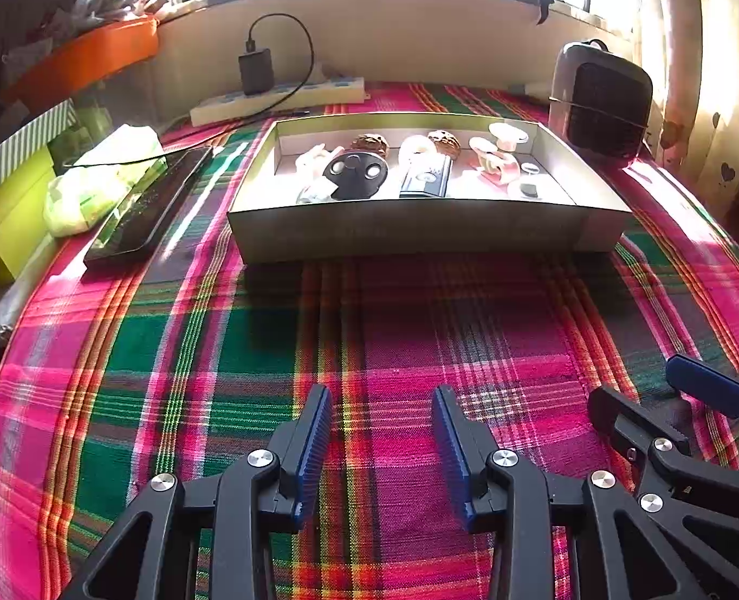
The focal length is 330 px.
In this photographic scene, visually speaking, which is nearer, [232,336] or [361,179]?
[232,336]

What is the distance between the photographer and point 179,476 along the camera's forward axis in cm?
10.5

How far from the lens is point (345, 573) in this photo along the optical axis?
0.275 feet

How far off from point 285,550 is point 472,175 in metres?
0.265

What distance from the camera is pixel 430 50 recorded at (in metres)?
0.450

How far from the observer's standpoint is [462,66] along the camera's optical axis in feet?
1.539

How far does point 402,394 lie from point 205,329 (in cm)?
10.2

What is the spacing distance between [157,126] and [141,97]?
6.9 centimetres

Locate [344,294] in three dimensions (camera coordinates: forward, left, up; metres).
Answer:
(0.165, 0.012, 0.003)

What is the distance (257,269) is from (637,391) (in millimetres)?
212

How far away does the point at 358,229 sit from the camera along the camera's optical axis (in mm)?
168

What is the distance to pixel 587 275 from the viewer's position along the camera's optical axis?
0.563 ft

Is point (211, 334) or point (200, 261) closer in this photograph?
point (211, 334)

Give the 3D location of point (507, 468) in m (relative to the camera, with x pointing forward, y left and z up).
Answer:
(0.070, -0.034, -0.042)

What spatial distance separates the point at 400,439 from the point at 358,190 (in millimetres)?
153

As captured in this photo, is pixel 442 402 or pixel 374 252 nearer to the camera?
pixel 442 402

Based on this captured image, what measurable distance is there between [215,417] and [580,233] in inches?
8.73

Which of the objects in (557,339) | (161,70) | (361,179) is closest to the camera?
(557,339)

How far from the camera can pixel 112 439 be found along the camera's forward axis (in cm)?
11.2

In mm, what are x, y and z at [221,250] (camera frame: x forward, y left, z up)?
(193, 93, 31)

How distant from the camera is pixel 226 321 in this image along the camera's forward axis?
15.7 centimetres

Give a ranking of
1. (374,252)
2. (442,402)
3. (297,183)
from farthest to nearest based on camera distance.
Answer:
(297,183) → (374,252) → (442,402)

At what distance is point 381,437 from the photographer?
118 mm
